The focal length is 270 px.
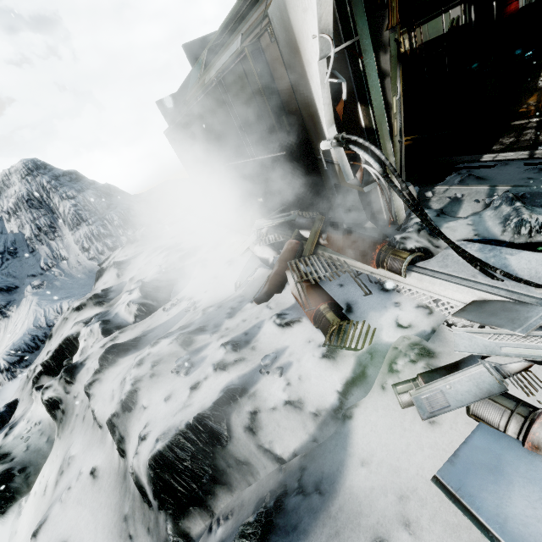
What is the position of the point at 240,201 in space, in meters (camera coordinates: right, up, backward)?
(-0.83, 1.93, -7.50)

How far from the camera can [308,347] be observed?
279cm

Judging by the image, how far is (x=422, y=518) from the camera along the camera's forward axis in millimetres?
1644

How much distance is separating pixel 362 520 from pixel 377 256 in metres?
2.24

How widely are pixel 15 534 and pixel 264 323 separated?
4458mm

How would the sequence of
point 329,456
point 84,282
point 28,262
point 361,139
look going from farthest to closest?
point 28,262, point 84,282, point 361,139, point 329,456

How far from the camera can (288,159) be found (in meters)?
4.50

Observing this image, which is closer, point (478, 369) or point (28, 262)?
point (478, 369)

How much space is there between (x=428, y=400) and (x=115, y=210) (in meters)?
13.6

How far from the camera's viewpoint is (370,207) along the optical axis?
3820 mm

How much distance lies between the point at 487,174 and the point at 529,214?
255cm

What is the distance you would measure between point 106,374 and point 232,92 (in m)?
4.91

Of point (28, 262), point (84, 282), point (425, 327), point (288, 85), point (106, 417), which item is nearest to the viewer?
point (425, 327)

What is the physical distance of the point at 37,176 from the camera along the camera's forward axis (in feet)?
39.8

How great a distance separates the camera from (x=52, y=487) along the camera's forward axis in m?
3.59

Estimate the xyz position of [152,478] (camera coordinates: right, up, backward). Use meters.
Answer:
(-0.98, -1.73, -2.25)

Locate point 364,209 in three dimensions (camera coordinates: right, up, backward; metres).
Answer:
(1.37, 0.90, -3.96)

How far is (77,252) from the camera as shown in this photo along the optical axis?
1138 cm

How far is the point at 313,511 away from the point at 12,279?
13.9m

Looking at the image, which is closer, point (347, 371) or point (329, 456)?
point (329, 456)

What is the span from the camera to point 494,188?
3.32 m

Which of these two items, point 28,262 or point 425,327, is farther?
point 28,262

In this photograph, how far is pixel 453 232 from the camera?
2.93 meters
